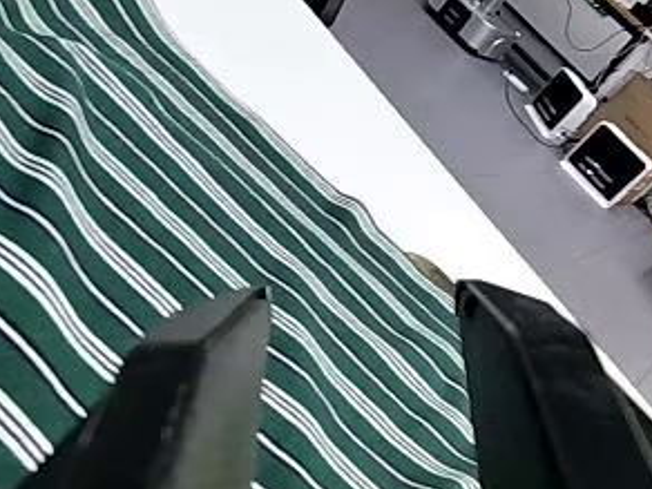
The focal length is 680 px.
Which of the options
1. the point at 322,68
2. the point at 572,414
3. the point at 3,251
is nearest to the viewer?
the point at 572,414

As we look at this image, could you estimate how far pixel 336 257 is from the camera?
0.38 meters

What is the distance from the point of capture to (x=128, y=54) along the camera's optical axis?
0.39 meters

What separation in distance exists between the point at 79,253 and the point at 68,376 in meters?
0.06

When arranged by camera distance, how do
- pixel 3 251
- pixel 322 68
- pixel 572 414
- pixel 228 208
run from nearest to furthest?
1. pixel 572 414
2. pixel 3 251
3. pixel 228 208
4. pixel 322 68

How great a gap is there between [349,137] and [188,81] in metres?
0.13

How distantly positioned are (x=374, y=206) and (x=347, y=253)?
6.3 centimetres

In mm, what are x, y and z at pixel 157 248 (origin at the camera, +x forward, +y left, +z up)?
(298, 71, -2)

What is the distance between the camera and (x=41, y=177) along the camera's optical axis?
28.0cm

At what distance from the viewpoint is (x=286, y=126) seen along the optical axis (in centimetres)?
44.8

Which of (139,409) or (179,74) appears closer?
(139,409)

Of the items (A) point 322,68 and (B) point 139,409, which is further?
(A) point 322,68

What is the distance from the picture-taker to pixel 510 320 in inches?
3.11

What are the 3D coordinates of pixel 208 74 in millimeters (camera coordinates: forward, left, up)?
(428, 73, 106)

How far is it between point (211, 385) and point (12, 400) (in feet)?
0.54

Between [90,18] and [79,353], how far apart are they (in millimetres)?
227

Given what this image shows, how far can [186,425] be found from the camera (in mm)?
68

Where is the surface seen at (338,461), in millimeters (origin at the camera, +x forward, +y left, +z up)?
(277, -5, -87)

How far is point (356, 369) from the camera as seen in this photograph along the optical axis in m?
0.33

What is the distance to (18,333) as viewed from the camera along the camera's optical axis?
22.8 centimetres

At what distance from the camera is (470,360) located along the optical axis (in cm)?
9.3

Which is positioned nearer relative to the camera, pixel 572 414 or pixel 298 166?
pixel 572 414

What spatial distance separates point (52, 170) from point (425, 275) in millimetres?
219
